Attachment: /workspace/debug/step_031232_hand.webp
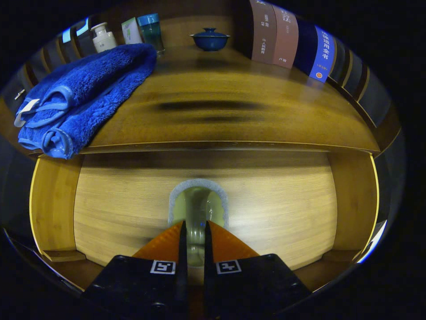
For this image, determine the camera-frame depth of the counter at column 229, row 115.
It's about 0.102 m away.

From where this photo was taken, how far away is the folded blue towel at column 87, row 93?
Somewhere near 0.067 m.

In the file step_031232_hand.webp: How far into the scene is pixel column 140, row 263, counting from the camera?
That's 0.050 m.

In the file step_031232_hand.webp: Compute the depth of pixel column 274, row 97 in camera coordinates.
Approximately 0.119 m.

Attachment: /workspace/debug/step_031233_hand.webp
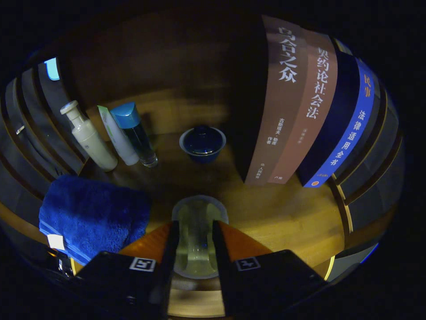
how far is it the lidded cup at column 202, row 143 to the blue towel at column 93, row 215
Around 0.198 m, point to point.

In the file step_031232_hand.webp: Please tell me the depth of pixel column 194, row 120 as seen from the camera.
Maybe 0.098 m.

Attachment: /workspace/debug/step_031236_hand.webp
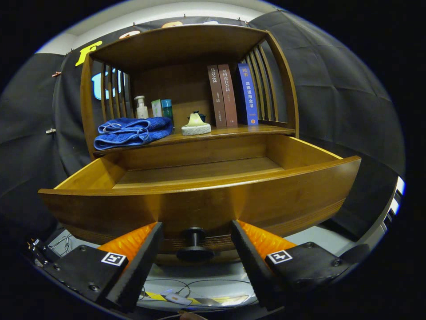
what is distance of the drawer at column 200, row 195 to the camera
I'd estimate 0.121 m.

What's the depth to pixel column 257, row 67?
0.417 m or so.

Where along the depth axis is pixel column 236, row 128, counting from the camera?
Maybe 0.411 m.

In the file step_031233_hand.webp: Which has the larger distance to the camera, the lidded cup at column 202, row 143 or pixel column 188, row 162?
Pixel column 188, row 162 is further.

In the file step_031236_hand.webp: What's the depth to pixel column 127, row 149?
Roughly 0.299 m.

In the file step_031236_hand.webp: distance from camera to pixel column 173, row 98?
Close to 0.590 m.

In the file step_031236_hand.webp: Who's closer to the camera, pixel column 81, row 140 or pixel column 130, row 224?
It's pixel column 130, row 224.

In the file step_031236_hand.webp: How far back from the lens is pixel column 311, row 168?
Somewhere near 0.135 m.

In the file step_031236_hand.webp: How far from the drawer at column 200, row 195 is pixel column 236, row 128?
~0.332 m

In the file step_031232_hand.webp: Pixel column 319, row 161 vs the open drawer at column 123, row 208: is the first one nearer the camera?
no

